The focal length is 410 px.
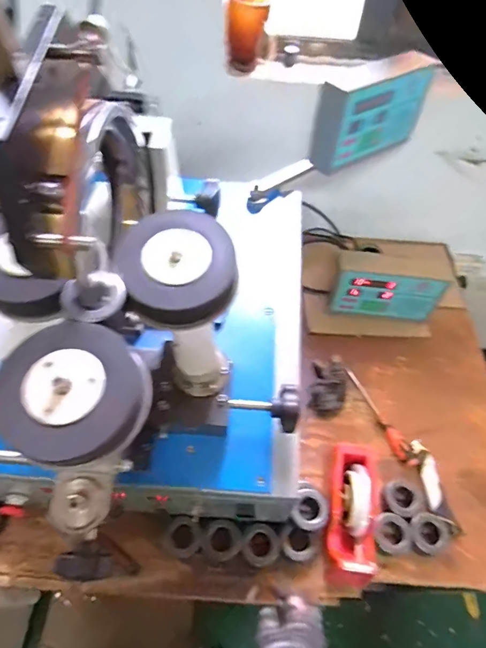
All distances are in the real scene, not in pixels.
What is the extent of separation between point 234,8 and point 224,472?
0.758 metres

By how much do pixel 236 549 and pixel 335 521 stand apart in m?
0.162

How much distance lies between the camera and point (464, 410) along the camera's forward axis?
833mm

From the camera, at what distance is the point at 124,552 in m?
0.656

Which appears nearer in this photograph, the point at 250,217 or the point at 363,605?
the point at 250,217

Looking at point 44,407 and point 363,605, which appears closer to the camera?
point 44,407

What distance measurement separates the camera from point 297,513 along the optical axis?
0.647 metres

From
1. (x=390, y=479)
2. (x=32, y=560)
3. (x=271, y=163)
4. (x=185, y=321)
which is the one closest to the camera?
(x=185, y=321)

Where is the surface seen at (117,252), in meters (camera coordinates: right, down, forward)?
(-0.141, -0.080, 0.458)

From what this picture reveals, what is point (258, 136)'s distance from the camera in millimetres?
890

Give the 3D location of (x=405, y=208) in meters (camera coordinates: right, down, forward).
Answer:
(0.387, -0.275, 0.970)

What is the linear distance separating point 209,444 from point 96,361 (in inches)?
9.67

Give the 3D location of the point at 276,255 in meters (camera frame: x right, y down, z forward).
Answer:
(0.061, -0.124, 0.734)

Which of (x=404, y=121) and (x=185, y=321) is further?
(x=404, y=121)

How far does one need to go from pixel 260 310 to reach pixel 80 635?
1091 millimetres

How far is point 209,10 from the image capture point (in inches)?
27.46

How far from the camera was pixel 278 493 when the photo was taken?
56.2 cm

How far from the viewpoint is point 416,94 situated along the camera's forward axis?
0.722 meters

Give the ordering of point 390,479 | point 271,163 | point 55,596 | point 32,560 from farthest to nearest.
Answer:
point 55,596
point 271,163
point 390,479
point 32,560

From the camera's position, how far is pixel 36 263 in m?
0.367

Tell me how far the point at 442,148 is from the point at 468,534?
0.758m

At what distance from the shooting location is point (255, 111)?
2.788ft

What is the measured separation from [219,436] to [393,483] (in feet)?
1.148
